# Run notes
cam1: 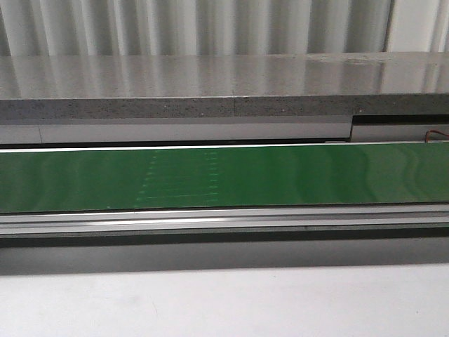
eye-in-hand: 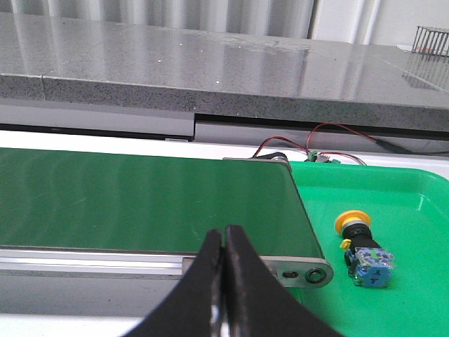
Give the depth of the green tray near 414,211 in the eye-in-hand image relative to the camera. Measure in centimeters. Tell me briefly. Close to 44.5 centimetres.
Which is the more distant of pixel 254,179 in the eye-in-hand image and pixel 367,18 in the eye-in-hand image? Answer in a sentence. Pixel 367,18 in the eye-in-hand image sits farther back.
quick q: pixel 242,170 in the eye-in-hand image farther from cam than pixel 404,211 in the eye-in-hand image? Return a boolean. false
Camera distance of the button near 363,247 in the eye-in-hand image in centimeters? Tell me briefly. About 33.5 centimetres.
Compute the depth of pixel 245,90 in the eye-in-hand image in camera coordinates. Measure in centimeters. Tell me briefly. 54.3 centimetres from the camera.
